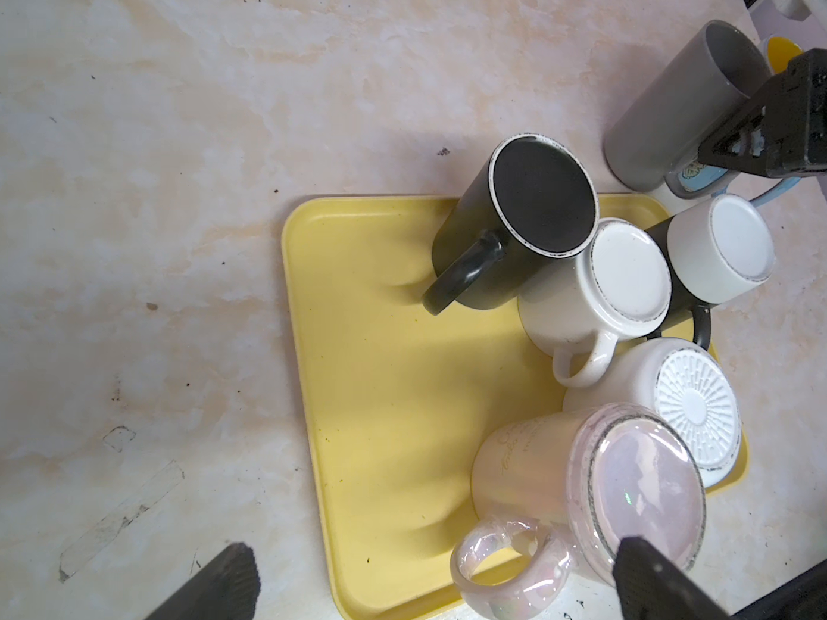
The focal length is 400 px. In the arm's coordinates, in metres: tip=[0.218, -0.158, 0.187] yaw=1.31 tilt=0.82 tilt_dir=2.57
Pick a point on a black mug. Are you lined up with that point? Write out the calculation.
Black mug: at (520, 221)
Where the gripper would land if lowered straight down: (344, 512)
Error right in the image ≈ 0.082 m
Error up in the image ≈ 0.152 m
Image right, in the arm's axes = (cos(yaw), sin(yaw)) = (cos(1.31), sin(1.31)) = (0.258, 0.966)
Image up, in the arm's axes = (-sin(yaw), cos(yaw)) = (-0.966, 0.258)
Move = error right × image right + error up × image up = 0.082 × (0.258, 0.966) + 0.152 × (-0.966, 0.258) = (-0.126, 0.118) m
Goal = tip + move = (0.218, -0.158) + (-0.126, 0.118) = (0.092, -0.040) m
Length of the move = √((-0.126)² + 0.118²) = 0.173 m
Lined up (within 0.02 m)? 0.173 ≥ 0.02, so no
